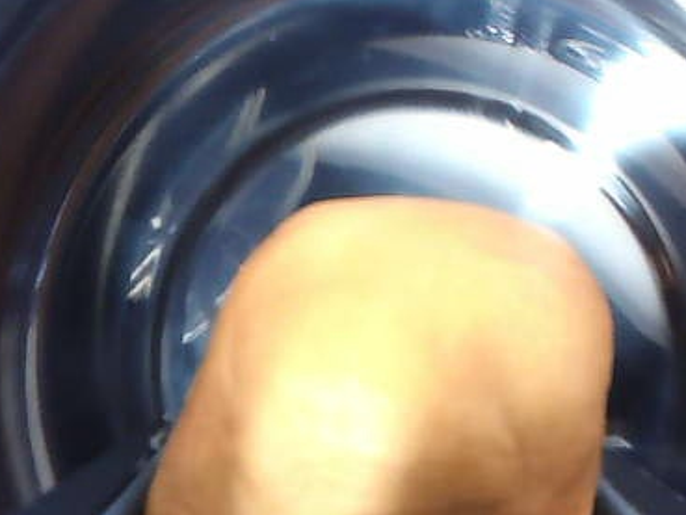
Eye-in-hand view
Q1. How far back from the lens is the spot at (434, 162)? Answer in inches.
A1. 6.8in

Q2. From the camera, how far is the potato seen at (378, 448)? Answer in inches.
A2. 3.2in

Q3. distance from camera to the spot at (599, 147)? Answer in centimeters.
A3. 16.6cm

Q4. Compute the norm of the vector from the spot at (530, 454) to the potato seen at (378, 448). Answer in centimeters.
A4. 1.6cm

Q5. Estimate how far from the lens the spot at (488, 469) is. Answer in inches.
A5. 3.3in

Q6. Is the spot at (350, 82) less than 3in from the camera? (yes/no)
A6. No

